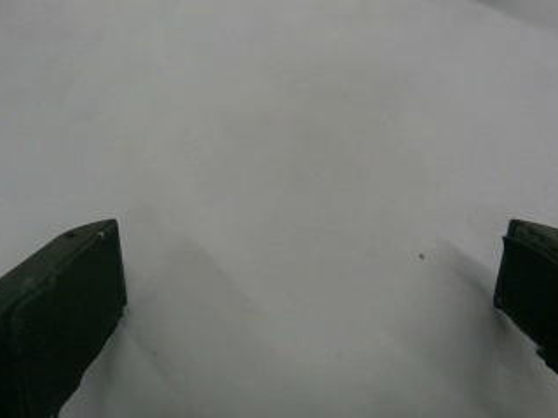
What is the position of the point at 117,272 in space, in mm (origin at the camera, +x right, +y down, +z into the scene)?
(-35, 14, 81)

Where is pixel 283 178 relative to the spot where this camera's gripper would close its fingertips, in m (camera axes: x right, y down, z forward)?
(-0.006, -0.016, 0.003)

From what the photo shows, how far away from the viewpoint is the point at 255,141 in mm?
122

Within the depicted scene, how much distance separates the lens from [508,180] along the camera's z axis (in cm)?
11.6

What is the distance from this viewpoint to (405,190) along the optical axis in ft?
0.374

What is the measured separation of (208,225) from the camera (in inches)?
4.30

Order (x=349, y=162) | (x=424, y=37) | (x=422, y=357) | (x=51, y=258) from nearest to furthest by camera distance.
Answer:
(x=51, y=258), (x=422, y=357), (x=349, y=162), (x=424, y=37)

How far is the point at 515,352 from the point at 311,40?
0.390 ft

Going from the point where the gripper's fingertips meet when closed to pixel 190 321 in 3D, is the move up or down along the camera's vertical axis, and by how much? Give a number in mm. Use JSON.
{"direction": "down", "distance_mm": 23}

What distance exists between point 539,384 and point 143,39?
0.164 meters

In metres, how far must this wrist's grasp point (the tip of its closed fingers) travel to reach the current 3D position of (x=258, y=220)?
0.014

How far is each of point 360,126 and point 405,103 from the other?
0.019 metres

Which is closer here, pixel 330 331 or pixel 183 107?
pixel 330 331

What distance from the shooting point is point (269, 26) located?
145 mm

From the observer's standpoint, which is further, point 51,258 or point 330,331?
point 330,331

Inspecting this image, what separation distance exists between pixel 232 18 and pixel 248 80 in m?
0.034

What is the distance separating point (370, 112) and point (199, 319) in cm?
8.5

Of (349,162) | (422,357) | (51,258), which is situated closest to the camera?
(51,258)

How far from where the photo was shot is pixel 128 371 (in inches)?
3.63

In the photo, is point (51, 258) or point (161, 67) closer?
point (51, 258)

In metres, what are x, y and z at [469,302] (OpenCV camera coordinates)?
(0.050, 0.025, 0.100)

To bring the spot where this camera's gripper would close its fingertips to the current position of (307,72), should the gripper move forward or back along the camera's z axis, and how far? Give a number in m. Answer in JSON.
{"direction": "forward", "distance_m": 0.022}

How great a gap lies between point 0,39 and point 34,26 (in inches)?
0.50

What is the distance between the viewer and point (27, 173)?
11.7 centimetres

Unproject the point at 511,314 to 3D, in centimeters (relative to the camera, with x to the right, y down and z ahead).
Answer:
(5.3, 2.4, 8.6)

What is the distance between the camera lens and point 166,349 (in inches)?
3.73

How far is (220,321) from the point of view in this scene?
98 mm
